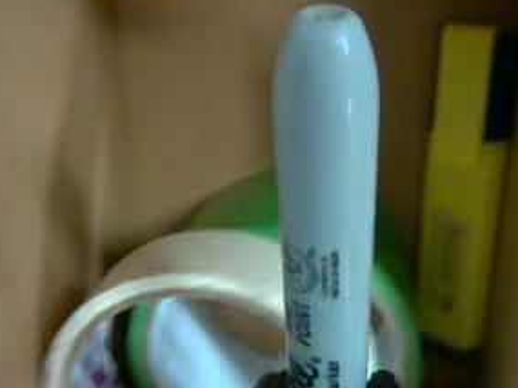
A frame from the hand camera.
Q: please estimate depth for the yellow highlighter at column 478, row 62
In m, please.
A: approx. 0.172 metres
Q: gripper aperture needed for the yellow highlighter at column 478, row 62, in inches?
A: approx. 0.9 inches
